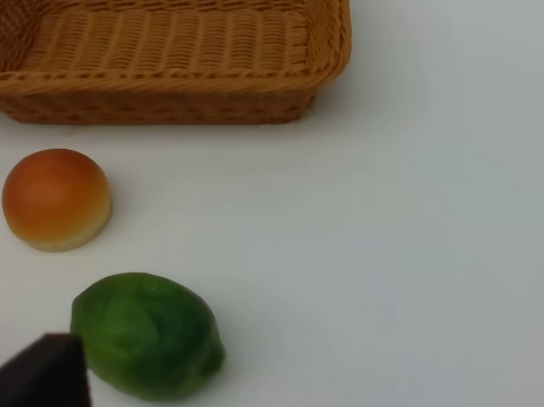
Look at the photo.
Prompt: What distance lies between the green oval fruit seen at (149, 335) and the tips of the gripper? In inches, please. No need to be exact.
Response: 10 inches.

